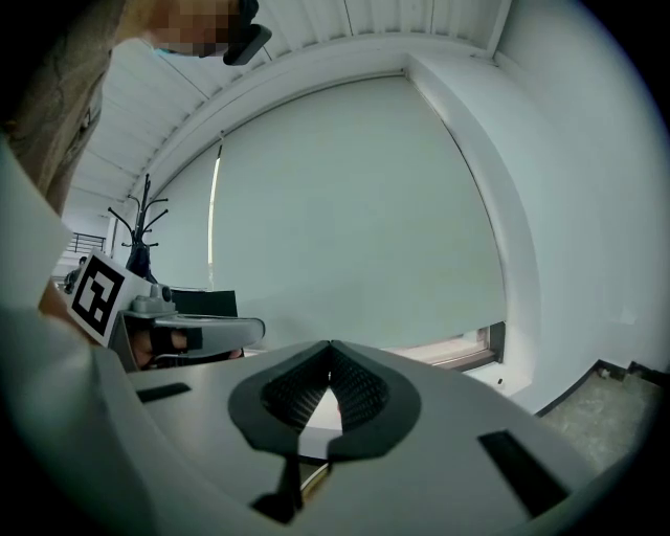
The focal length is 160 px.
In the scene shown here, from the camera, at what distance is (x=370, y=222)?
28.62 inches

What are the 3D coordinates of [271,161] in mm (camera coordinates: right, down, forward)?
(-421, -673, 887)

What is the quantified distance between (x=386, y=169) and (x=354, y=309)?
0.72 meters

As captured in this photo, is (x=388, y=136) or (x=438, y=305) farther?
(x=388, y=136)

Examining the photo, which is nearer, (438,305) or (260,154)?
(438,305)

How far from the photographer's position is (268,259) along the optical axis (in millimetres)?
828

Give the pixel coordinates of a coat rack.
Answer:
(141, 226)

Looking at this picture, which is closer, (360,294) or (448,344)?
(360,294)

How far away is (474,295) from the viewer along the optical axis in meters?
0.60

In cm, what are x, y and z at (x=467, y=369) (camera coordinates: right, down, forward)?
(73.3, 58.2, 64.2)

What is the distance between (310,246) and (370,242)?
0.29 metres

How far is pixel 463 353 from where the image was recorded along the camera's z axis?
2.463ft

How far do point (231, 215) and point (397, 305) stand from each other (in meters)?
1.12

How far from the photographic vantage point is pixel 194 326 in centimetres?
9.3

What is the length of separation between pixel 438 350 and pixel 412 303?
22.09 inches

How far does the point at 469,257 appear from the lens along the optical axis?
2.020 ft

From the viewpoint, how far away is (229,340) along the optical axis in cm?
11.2

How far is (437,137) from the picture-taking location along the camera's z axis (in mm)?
678
